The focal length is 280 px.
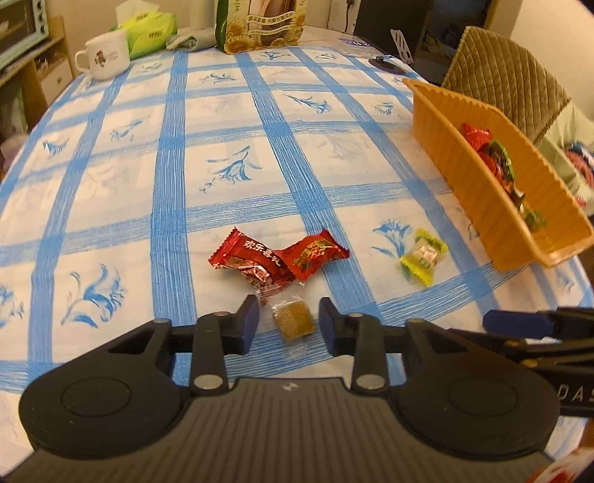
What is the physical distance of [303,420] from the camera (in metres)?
0.048

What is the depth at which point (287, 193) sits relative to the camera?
0.770ft

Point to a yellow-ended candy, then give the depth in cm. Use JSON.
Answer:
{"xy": [423, 260], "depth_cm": 19.6}

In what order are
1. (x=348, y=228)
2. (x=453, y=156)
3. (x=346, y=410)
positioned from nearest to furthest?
1. (x=346, y=410)
2. (x=348, y=228)
3. (x=453, y=156)

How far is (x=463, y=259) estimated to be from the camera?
0.215 meters

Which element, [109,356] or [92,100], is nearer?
[109,356]

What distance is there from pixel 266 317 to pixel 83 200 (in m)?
0.202

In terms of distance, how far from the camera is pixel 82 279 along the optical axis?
6.46 inches

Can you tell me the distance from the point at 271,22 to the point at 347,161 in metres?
0.394

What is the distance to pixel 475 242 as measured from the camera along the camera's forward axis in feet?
0.751

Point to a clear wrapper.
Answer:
(293, 323)

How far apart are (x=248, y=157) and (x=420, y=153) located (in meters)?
0.206

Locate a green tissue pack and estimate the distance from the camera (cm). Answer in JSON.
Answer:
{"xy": [148, 29], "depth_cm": 41.1}

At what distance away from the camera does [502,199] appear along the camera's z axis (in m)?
0.175

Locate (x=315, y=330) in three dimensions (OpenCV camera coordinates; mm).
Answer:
(17, 60, 168)

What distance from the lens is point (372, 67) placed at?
1.598ft

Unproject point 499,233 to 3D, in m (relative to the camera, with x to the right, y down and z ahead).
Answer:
(0.188, -0.001, 0.196)

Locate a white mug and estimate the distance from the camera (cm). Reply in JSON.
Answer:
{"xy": [104, 55], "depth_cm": 32.9}

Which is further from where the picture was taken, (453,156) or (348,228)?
(453,156)

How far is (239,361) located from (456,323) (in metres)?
0.161

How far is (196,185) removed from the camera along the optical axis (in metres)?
0.230
